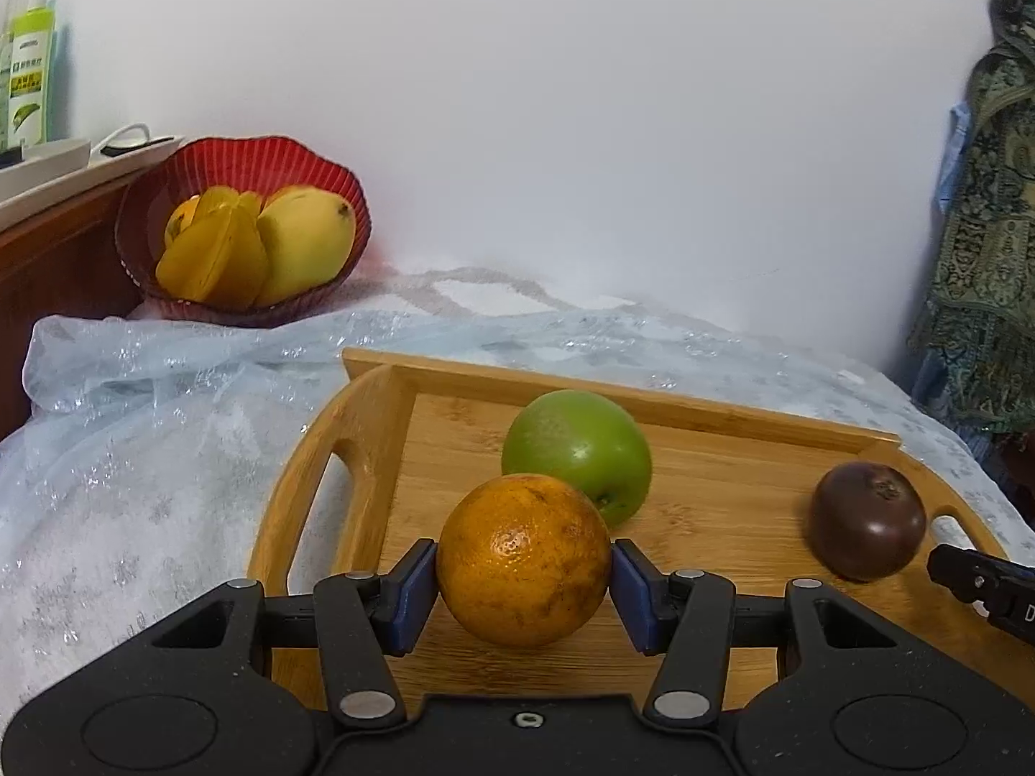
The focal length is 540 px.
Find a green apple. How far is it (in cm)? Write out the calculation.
Location: (578, 453)
Endpoints: (516, 416), (649, 484)
Size in the image = sqrt((649 - 516)**2 + (484 - 416)**2) = 149 px
Physical size ~ 5.9 cm
Depth = focal length * physical size / size in the image = 540 * 5.9 / 149 = 21.4 cm
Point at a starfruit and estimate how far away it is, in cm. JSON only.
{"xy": [218, 255], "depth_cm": 30.0}
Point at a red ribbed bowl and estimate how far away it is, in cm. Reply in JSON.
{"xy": [171, 183], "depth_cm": 35.7}
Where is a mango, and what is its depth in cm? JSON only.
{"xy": [307, 244], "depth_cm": 34.6}
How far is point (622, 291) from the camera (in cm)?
60.1
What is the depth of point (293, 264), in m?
0.35
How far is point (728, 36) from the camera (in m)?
0.43
